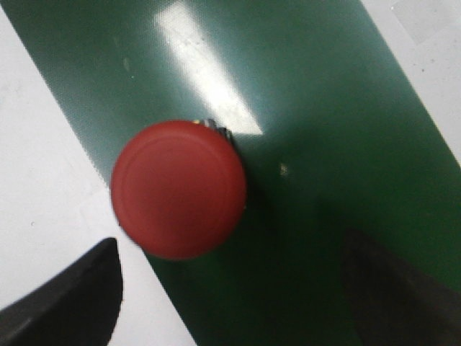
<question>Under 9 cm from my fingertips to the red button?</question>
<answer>Yes</answer>
